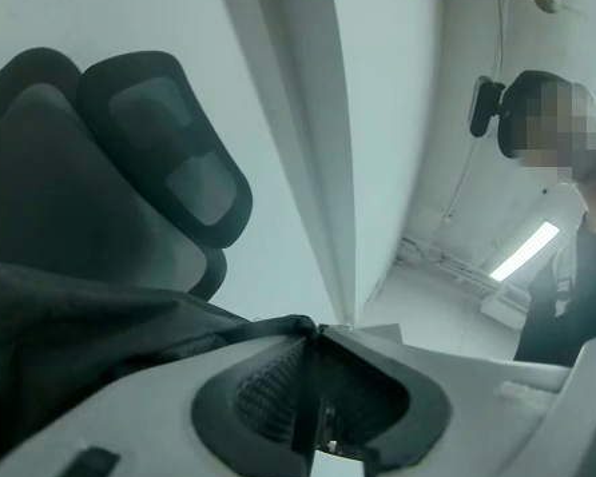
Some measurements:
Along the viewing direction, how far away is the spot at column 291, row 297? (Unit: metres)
1.091 metres from the camera.
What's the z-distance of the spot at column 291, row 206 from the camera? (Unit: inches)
Approximately 30.0 inches.
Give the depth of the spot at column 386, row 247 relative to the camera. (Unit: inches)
I'd say 82.8 inches.
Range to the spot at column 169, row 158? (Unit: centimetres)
30.4 centimetres from the camera.
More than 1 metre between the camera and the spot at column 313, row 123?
no
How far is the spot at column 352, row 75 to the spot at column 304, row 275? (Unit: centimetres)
It comes to 93.4 centimetres.
